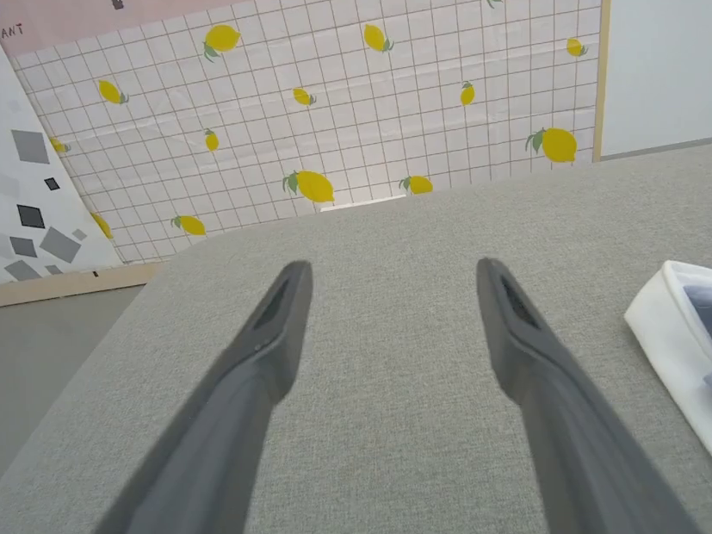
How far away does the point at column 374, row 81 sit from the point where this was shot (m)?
0.874 m
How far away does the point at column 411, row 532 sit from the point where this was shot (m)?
0.203 m
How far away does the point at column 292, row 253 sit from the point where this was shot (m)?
0.435 m
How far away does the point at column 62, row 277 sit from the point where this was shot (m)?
1.188 m
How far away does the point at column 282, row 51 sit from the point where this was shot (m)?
0.846 m
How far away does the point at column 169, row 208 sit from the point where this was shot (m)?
1.055 m
